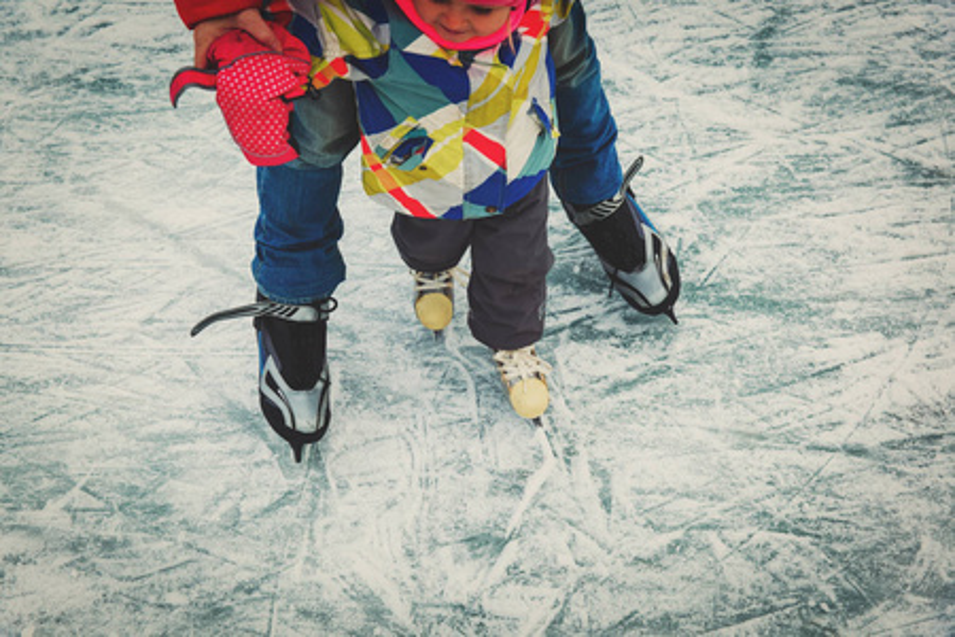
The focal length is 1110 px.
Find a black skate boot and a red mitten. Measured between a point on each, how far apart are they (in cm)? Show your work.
Black skate boot: pixel (289, 366), depth ≈ 165.4 cm
Red mitten: pixel (253, 90), depth ≈ 126.3 cm
Gap in the image plane ≈ 33.2 cm
Depth gap = 165.4 - 126.3 = 39.1 cm
Total distance = sqrt(gap in the image plane^2 + depth gap^2) = sqrt(33.2^2 + 39.1^2) = 51.3 cm
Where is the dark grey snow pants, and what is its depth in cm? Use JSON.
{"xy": [491, 266], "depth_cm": 154.3}
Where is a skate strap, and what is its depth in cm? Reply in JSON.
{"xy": [270, 313], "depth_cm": 162.4}
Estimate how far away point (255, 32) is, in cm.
125.6
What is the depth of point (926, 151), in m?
2.102
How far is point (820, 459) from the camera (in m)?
1.625
